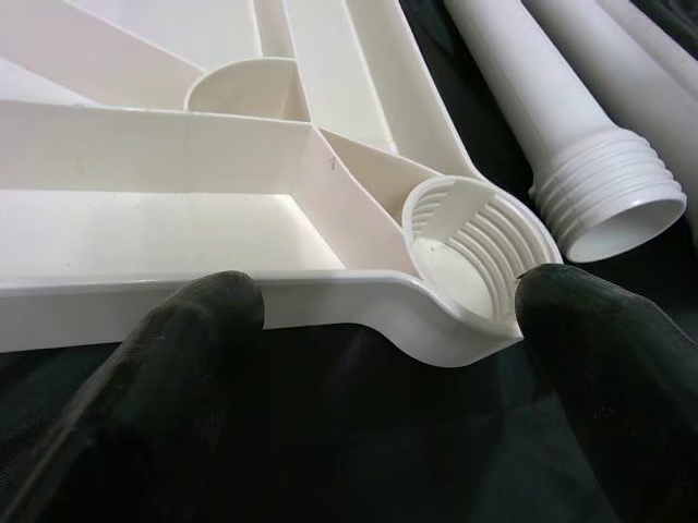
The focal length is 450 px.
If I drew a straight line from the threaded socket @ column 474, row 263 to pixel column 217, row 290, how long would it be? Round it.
0.10 m

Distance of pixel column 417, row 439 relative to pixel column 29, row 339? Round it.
0.10 m

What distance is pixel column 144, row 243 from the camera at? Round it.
0.13 m

